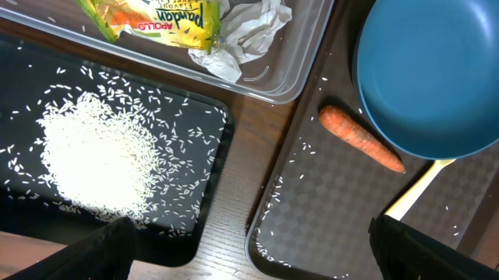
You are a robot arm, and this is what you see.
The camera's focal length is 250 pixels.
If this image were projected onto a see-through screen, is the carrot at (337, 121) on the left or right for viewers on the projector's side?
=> Right.
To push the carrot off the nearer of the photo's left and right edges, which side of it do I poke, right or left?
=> Left.
